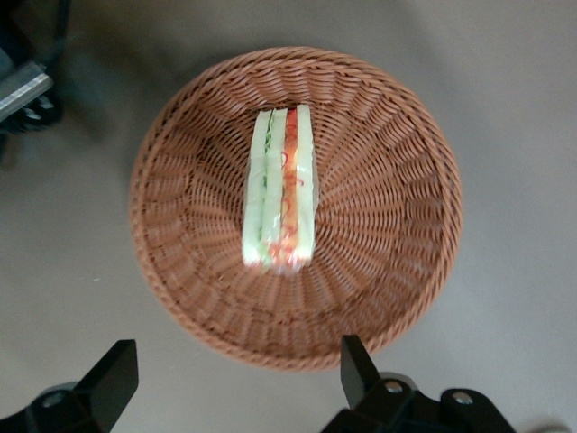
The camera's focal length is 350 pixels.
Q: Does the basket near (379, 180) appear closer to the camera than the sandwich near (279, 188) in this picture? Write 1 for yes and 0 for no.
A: 0
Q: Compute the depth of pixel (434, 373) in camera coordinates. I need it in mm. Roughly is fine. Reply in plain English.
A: Approximately 402 millimetres.
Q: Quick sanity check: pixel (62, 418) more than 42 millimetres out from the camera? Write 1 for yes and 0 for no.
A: 1
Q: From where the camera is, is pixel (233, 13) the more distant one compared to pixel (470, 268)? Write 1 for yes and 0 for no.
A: 0
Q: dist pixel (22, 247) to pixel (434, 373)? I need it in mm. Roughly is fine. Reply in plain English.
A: approx 481 millimetres
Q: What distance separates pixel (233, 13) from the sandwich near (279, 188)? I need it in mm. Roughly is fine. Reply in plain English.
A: About 183 millimetres apart.
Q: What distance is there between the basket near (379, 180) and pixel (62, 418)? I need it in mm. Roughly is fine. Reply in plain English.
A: Roughly 304 millimetres in a straight line.
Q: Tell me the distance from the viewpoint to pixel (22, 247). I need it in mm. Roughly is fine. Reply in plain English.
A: Approximately 378 millimetres.
